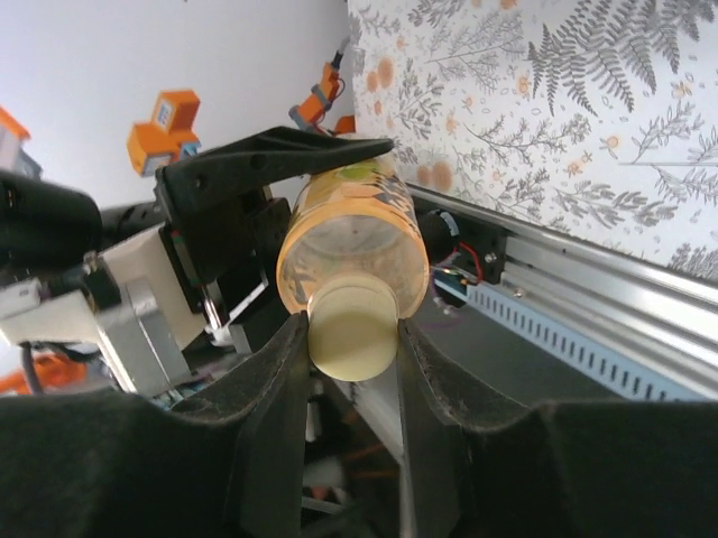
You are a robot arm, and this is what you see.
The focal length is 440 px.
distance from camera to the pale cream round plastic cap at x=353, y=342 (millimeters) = 140
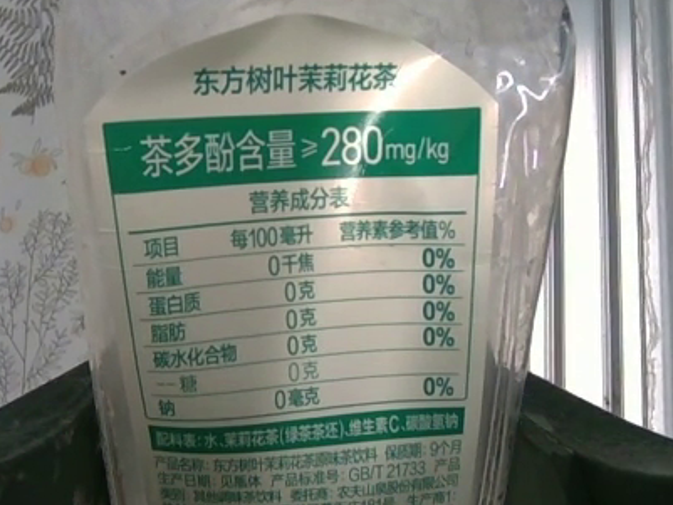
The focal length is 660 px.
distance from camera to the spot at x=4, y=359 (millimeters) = 384
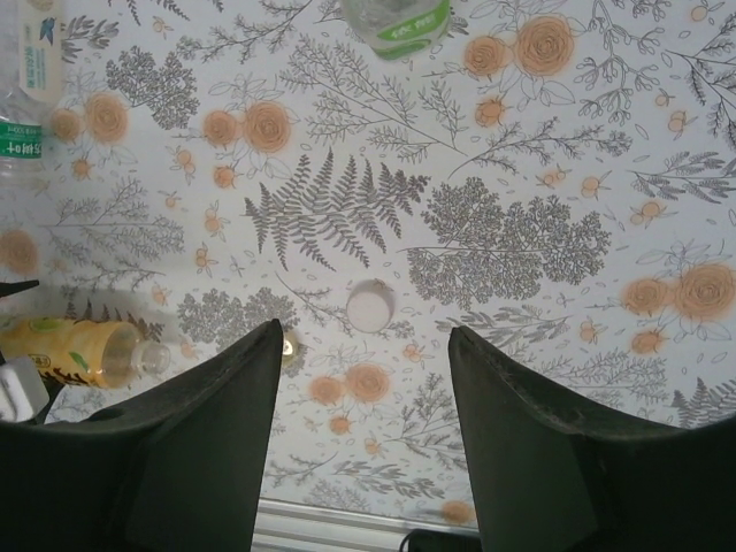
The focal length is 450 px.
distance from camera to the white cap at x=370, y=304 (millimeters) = 379
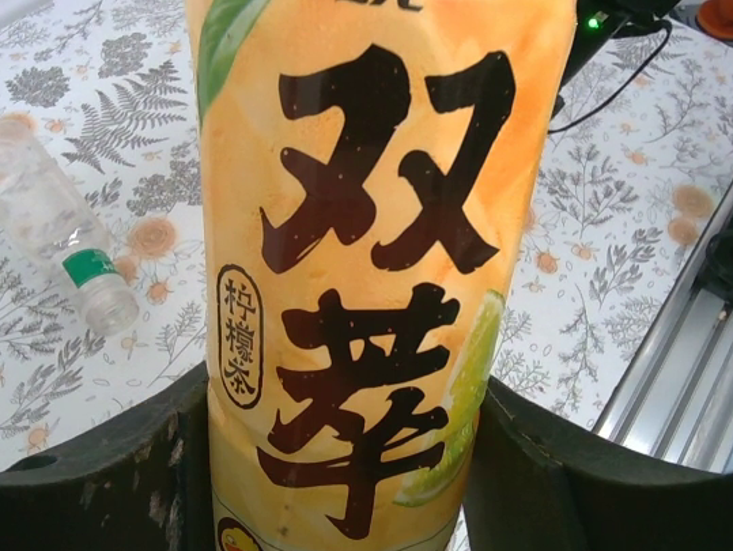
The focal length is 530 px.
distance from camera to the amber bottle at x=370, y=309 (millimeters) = 76
